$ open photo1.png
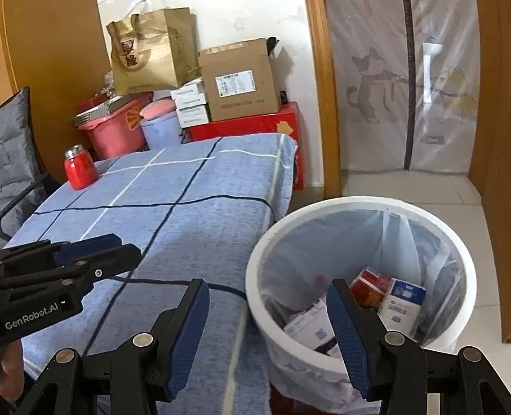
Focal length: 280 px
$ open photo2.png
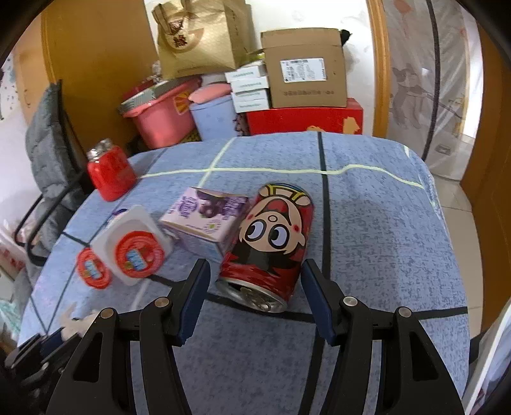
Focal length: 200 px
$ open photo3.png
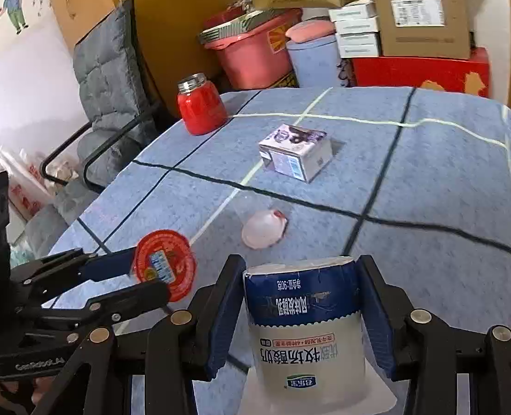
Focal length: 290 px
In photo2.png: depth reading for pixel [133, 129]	64.5 centimetres
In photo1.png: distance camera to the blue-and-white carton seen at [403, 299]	26.2 centimetres
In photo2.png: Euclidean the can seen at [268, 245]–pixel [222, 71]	62.7 centimetres
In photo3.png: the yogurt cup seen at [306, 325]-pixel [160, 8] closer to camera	the yogurt cup seen at [306, 325]
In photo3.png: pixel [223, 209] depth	32.4 centimetres
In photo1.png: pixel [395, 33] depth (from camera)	95.8 centimetres
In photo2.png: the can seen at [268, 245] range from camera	11.2 centimetres
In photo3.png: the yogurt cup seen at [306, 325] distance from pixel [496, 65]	92.9 centimetres
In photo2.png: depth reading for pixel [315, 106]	52.6 centimetres
